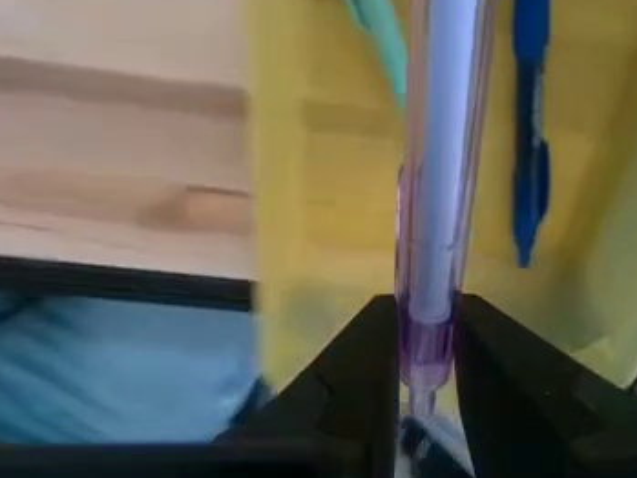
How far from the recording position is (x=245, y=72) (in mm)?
197

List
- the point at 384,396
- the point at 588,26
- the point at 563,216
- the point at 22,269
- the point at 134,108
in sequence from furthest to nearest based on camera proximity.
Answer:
the point at 22,269 > the point at 563,216 > the point at 134,108 > the point at 588,26 > the point at 384,396

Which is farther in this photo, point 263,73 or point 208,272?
point 208,272

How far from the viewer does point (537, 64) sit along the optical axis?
18.6cm

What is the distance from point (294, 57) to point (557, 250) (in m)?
0.136

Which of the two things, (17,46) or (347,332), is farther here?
(17,46)

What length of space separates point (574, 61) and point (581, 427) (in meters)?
0.160

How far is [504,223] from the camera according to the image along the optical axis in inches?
9.15

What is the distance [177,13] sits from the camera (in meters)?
0.184

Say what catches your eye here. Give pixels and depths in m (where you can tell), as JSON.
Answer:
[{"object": "blue pen", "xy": [530, 92], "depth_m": 0.193}, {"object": "slim pale-lilac pen", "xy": [442, 108]}]

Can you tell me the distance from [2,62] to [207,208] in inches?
3.30

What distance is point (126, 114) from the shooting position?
210 mm

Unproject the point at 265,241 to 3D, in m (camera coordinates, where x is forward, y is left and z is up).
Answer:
(0.246, 0.021, -0.001)

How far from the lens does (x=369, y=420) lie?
0.063m

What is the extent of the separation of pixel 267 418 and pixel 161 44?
0.158m

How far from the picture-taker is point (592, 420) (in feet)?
0.197

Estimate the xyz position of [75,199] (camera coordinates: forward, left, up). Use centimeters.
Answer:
(23.8, 9.3, 1.5)

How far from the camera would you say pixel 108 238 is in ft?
0.824
